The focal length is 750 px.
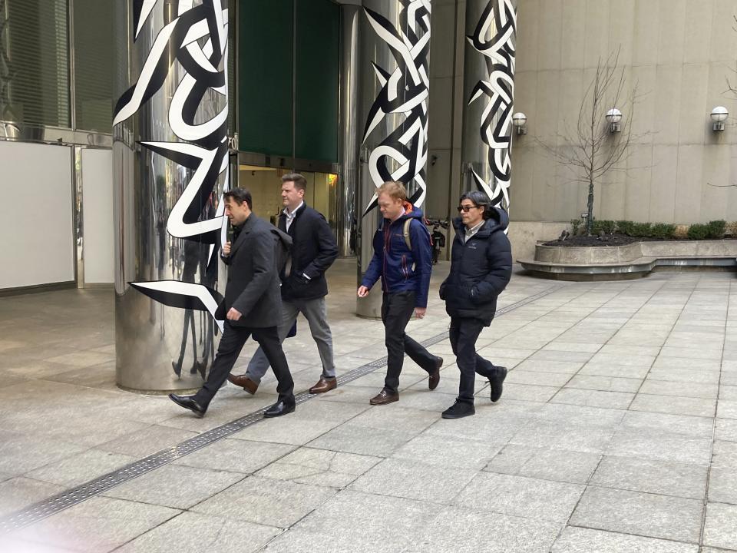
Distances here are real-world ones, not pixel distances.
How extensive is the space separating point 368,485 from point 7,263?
10.8 metres

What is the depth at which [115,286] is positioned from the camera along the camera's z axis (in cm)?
674

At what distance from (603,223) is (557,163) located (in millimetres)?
2253

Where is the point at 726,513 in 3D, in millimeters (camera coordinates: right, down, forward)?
(1866, 1234, 3898)

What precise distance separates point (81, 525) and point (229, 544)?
0.84 m

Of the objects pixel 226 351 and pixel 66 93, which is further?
pixel 66 93

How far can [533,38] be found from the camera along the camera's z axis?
21906 mm

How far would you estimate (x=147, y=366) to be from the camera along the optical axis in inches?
261

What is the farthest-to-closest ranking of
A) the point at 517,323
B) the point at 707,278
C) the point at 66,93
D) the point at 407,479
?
1. the point at 707,278
2. the point at 66,93
3. the point at 517,323
4. the point at 407,479

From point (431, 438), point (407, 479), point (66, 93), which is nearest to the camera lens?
point (407, 479)

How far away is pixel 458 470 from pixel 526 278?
46.7 feet

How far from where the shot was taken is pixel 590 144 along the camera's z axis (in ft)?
70.0

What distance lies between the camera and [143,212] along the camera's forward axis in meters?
6.47

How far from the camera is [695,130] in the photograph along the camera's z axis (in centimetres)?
2044

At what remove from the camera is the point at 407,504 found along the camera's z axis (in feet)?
13.5

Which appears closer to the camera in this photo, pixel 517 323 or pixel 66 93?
pixel 517 323

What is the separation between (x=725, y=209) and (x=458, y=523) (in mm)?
19027

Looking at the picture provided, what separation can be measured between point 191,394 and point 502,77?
11.1 meters

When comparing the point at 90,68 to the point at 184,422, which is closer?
the point at 184,422

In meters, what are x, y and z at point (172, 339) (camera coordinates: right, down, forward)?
(-1.74, 0.56, 6.63)

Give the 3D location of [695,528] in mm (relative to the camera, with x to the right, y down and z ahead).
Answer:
(1625, 1252, 3715)

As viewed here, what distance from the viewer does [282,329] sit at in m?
6.59

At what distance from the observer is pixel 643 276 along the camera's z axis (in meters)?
18.3
